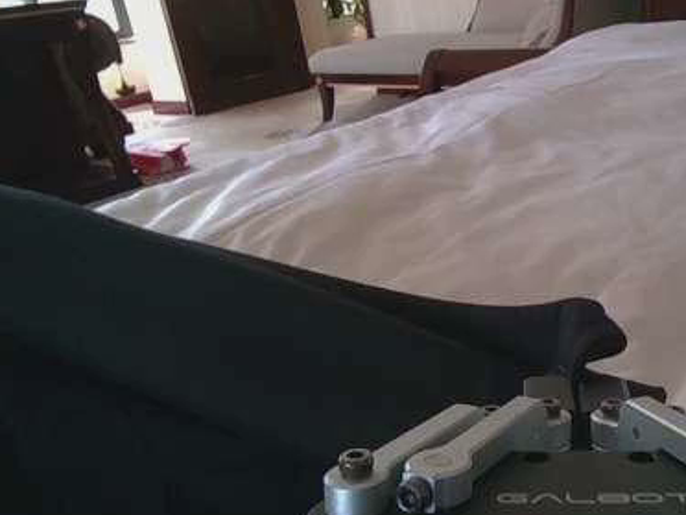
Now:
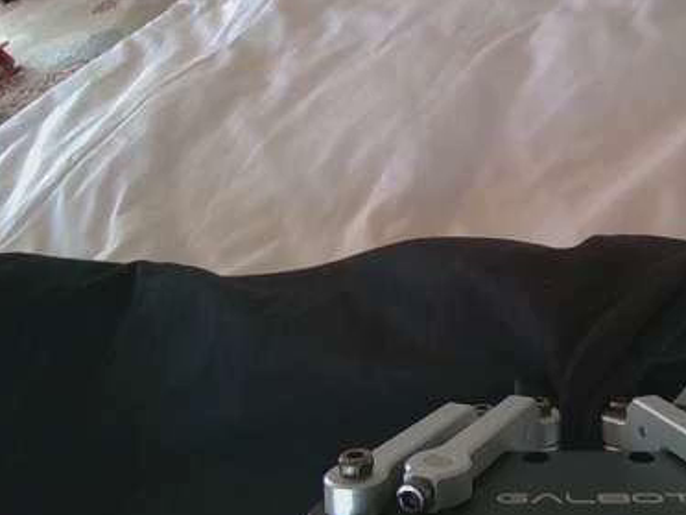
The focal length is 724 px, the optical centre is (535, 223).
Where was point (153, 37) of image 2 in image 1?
[352, 135]
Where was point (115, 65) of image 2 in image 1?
[311, 148]
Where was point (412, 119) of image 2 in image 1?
[639, 244]
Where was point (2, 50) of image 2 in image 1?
[181, 149]
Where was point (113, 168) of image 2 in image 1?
[300, 223]
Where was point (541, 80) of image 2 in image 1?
out of view
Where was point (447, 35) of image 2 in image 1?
[675, 180]
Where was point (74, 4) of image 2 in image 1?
[252, 128]
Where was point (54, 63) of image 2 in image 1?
[217, 170]
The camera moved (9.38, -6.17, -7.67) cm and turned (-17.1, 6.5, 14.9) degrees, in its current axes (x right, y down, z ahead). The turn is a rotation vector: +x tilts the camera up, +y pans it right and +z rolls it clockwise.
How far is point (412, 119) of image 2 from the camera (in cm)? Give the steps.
Same point in image 1: (639, 244)
Lens distortion: small
Corrected for the turn = (639, 244) rotated by (17.1, -6.5, -14.9) degrees = (532, 8)
Parallax in x = 532 - 412 = 120 px
Pixels from centre = 532 - 535 = -3 px
Depth = (focal length * move right - pixels from centre * move ahead) / parallax = (724 * 9.38 - (-3) * (-7.67)) / 120 = (6791.12 - 23.01) / 120 = 6768.11 / 120 = 56.4 cm
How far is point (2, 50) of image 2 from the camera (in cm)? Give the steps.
Same point in image 1: (181, 149)
Lens distortion: too large to triangulate
Depth: about 311.9 cm
